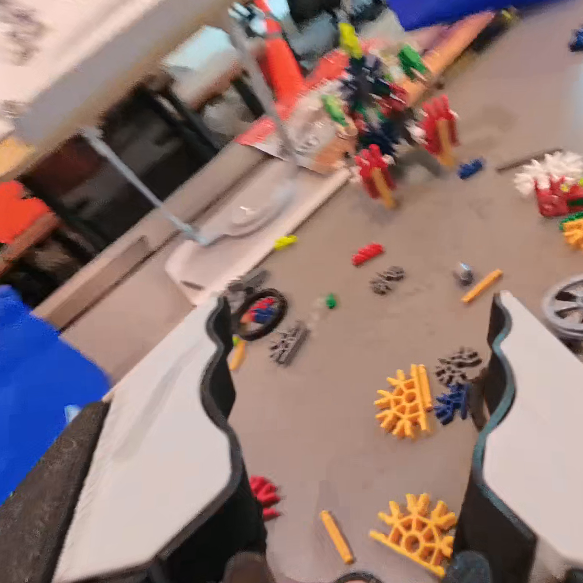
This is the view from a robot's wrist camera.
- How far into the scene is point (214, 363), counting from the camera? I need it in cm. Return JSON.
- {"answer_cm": 10.2}
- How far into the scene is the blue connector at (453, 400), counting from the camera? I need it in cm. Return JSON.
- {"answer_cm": 17.4}
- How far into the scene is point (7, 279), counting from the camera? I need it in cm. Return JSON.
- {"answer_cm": 180.3}
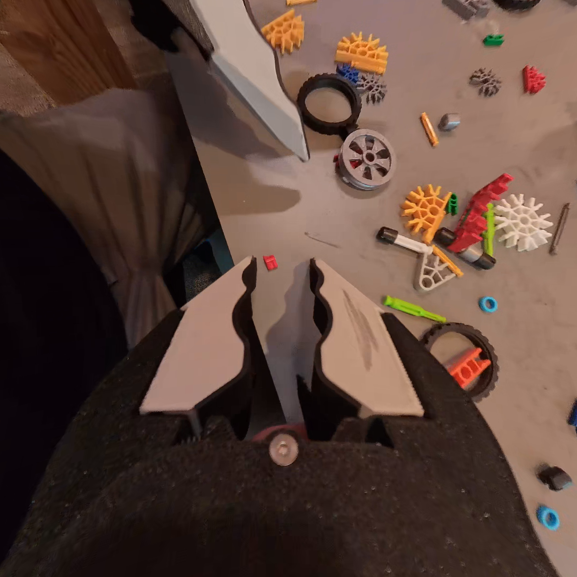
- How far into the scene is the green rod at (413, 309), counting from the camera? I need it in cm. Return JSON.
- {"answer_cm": 14.9}
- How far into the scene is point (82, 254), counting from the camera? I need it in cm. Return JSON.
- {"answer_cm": 22.0}
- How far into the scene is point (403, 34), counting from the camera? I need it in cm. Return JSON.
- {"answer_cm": 19.7}
